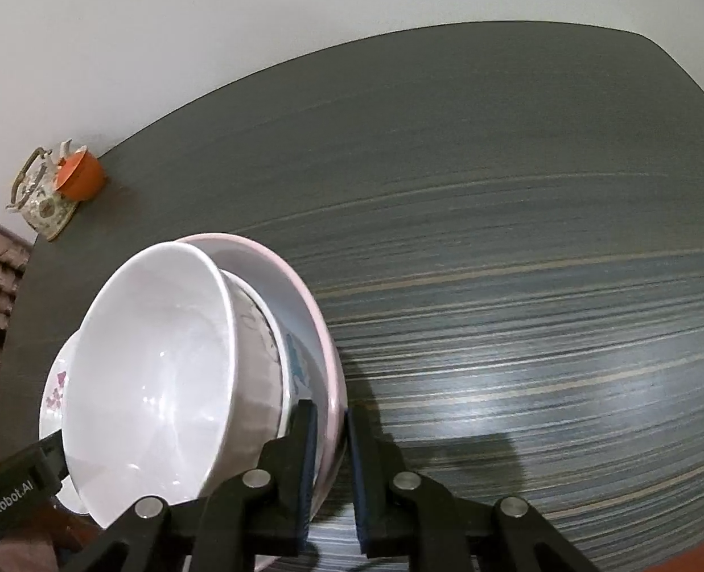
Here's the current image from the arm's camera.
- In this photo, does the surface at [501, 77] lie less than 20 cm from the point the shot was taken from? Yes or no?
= no
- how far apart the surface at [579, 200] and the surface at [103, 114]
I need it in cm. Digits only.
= 66.0
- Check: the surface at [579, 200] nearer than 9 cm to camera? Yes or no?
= no
